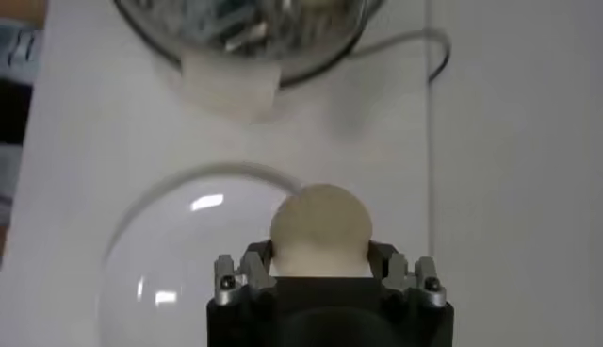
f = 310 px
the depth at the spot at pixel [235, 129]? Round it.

about 46 cm

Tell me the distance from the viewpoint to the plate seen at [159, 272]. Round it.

about 41 cm

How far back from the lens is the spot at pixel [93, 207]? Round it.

about 41 cm

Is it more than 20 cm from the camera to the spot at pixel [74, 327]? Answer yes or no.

yes

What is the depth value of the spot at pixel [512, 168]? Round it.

about 45 cm

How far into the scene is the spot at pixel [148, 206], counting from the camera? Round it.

about 42 cm

